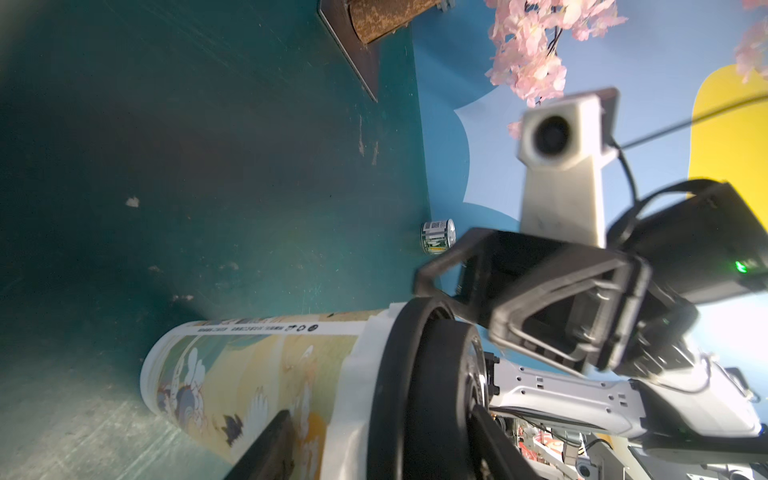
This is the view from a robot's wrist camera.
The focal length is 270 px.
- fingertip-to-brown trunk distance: 0.417 meters
